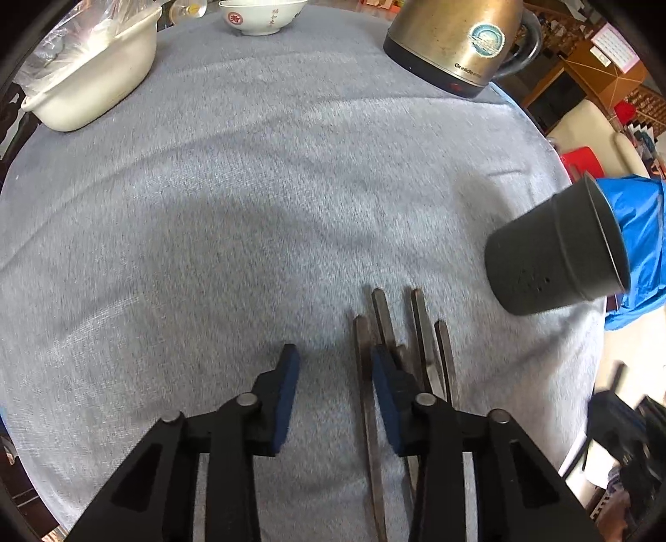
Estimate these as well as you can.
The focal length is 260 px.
At what distance from the camera does the spot at column 475, row 207 appear? (Unit: centimeters) No need to be exact. Format: JSON
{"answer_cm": 18}
At what distance from the camera does the spot at column 179, row 114 appear? (Unit: centimeters) No need to be exact. Format: JSON
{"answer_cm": 15}
At what distance from the camera does the spot at column 544, row 220 appear? (Unit: centimeters) No need to be exact. Format: JSON
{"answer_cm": 13}
At what distance from the camera does the spot at column 520, row 161 appear? (Unit: centimeters) No need to be exact. Format: JSON
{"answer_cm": 22}
At what distance from the camera does the spot at column 218, row 397 appear? (Unit: centimeters) No need to be exact. Format: JSON
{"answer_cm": 12}
